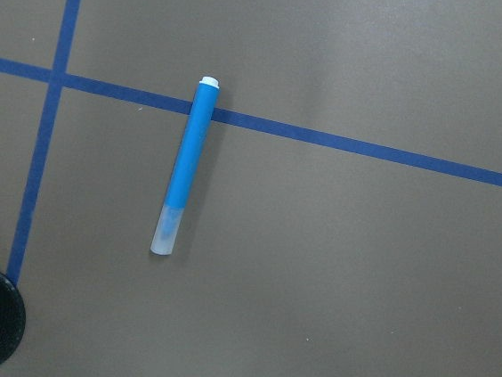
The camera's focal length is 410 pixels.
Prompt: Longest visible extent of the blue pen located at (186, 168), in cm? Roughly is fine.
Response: 13

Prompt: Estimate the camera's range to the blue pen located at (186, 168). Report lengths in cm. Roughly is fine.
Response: 30

